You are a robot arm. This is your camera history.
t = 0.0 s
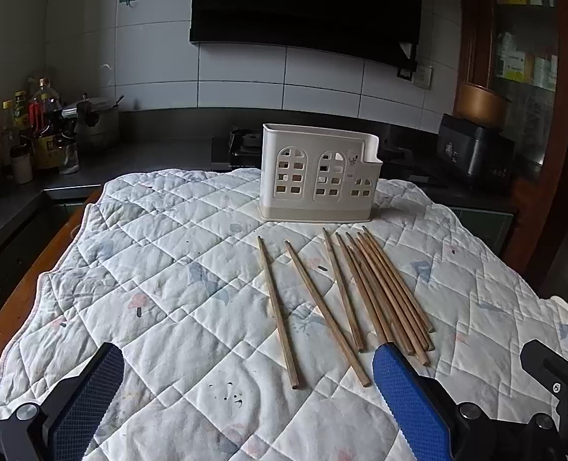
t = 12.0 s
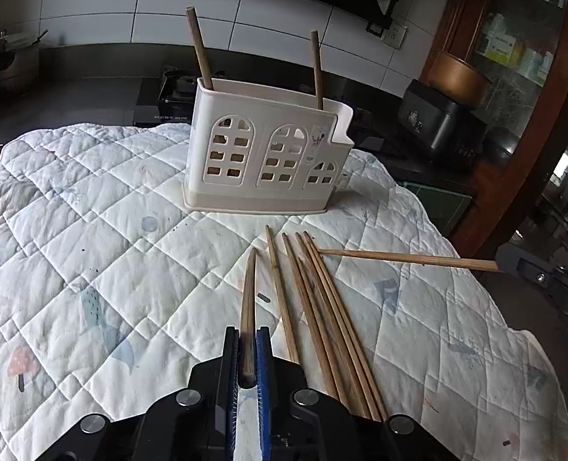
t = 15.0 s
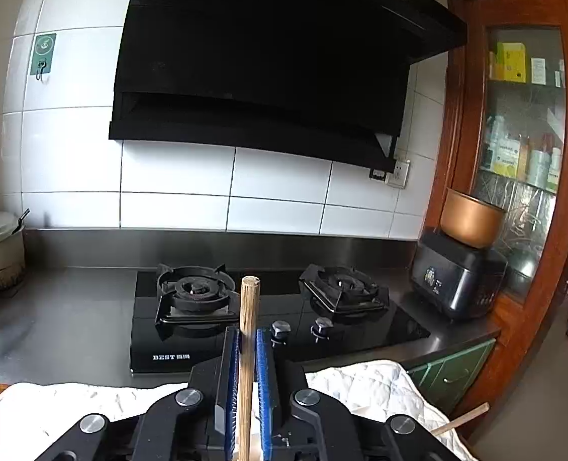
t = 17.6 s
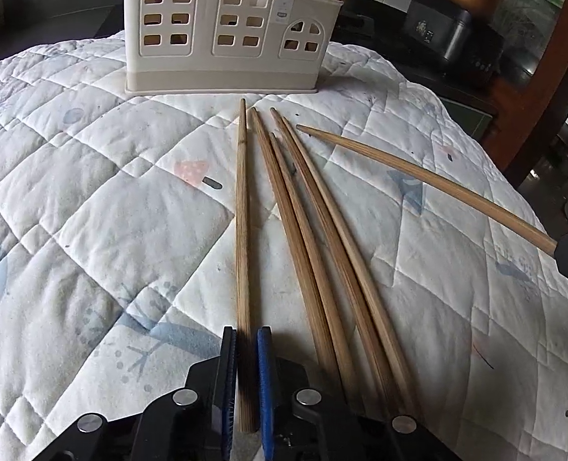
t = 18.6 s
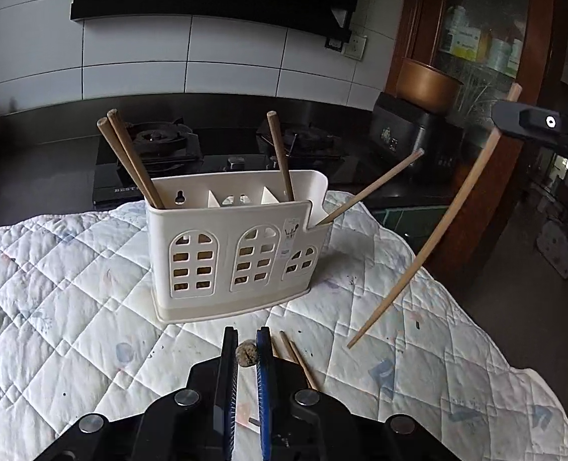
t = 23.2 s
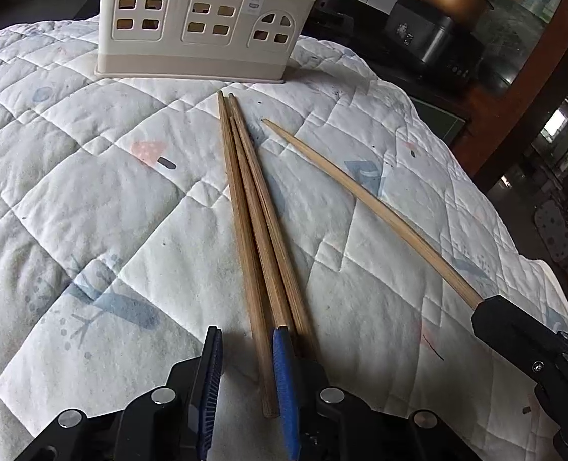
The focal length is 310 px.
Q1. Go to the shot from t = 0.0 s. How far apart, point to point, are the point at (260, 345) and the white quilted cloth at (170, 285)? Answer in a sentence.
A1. I get 12.7cm.

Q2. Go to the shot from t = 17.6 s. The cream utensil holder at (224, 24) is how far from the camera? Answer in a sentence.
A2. I'd estimate 21.1cm.

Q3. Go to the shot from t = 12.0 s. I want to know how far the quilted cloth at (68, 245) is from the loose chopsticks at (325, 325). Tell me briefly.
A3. Estimated: 26.0cm.

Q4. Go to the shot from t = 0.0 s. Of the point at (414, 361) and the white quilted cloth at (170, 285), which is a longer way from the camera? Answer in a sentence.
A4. The white quilted cloth at (170, 285), it's more distant.

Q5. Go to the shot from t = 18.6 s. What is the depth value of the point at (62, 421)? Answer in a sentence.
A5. The point at (62, 421) sits about 17.8cm away.

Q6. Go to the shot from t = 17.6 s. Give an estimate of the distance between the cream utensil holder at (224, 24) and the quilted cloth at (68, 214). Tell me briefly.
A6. About 19.0cm apart.

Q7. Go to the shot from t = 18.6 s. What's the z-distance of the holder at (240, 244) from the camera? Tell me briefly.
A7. Looks like 27.9cm.

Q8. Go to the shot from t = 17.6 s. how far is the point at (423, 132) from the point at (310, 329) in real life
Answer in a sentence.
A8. That's roughly 28.2cm.

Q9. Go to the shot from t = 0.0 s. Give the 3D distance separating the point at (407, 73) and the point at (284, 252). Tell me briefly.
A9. Around 118.4cm.

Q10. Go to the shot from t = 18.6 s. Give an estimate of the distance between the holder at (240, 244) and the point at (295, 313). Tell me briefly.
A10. Straight line: 12.9cm.

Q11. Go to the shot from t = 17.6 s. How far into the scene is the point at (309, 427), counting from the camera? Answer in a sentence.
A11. It's roughly 7.0cm from the lens.

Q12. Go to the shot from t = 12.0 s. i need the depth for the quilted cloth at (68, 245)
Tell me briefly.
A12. Close to 25.0cm.

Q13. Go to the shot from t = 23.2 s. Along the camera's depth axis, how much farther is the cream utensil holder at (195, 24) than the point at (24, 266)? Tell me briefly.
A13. 11.0cm more distance.

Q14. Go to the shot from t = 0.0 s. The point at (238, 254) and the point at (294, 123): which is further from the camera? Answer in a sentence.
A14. The point at (294, 123) is more distant.

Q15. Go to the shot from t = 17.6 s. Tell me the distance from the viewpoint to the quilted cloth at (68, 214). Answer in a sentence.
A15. The quilted cloth at (68, 214) sits about 14.0cm away.

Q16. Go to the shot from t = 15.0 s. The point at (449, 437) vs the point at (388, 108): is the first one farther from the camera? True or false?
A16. False.

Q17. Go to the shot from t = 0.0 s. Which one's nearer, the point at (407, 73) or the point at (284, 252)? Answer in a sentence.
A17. The point at (284, 252) is nearer.

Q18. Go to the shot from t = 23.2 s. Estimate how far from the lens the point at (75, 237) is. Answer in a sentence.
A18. The depth is 12.3cm.

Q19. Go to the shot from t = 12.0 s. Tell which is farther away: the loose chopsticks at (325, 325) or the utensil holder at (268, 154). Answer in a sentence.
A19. That would be the utensil holder.

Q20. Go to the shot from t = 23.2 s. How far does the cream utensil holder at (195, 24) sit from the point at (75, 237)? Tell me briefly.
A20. Looks like 20.3cm.

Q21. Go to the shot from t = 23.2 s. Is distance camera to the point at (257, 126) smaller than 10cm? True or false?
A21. False.

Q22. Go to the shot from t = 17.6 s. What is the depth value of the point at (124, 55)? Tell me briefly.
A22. 29.4cm from the camera.

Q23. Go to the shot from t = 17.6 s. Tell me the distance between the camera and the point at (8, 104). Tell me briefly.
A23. Estimated at 19.9cm.

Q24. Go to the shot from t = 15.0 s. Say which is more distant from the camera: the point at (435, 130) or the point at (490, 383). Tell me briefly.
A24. The point at (435, 130).

